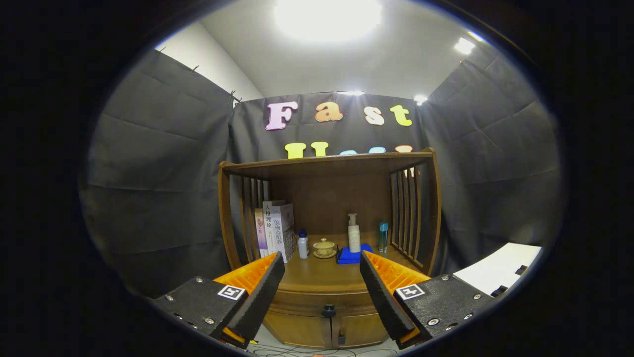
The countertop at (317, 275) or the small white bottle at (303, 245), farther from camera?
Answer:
small white bottle
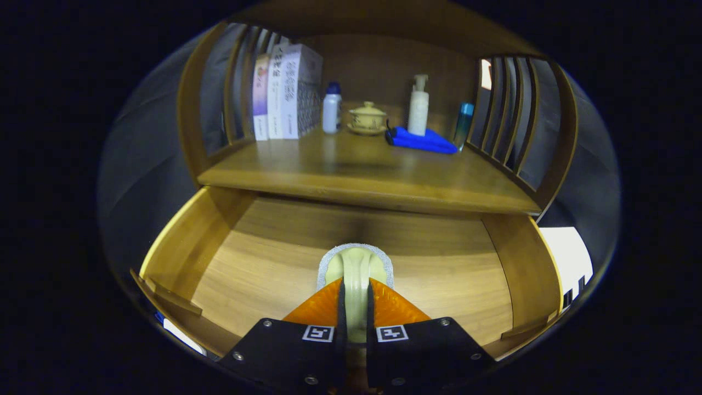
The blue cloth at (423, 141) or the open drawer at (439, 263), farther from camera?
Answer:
blue cloth
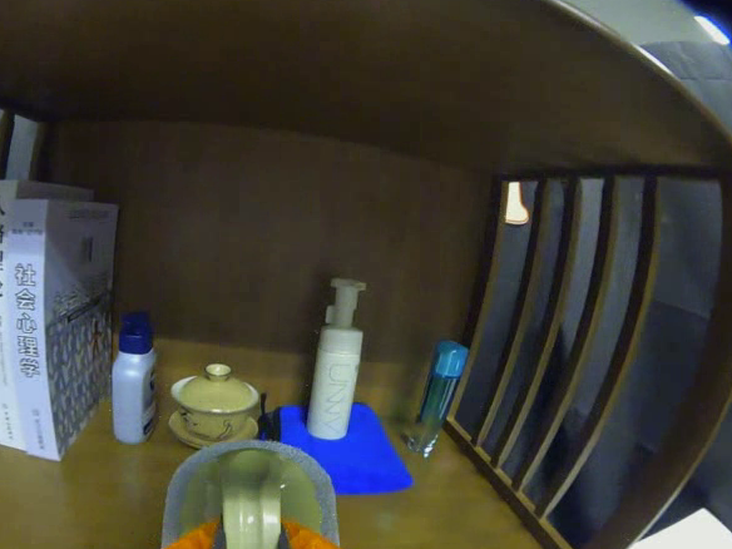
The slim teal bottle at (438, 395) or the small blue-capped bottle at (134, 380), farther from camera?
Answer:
slim teal bottle
